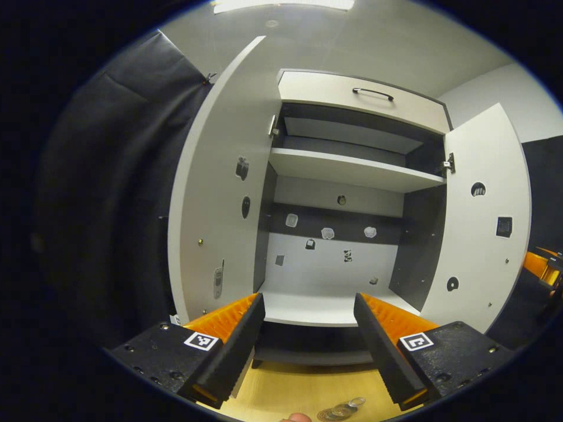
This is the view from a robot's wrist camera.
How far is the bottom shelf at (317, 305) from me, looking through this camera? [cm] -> 46.9 centimeters
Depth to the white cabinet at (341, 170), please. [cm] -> 47.3 centimeters
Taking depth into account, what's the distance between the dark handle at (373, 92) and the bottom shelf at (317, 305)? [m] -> 0.698 meters
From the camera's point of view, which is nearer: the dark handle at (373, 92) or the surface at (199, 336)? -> the surface at (199, 336)
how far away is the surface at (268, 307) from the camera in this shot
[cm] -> 43.8 centimeters
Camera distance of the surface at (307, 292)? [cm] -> 55.7 centimeters
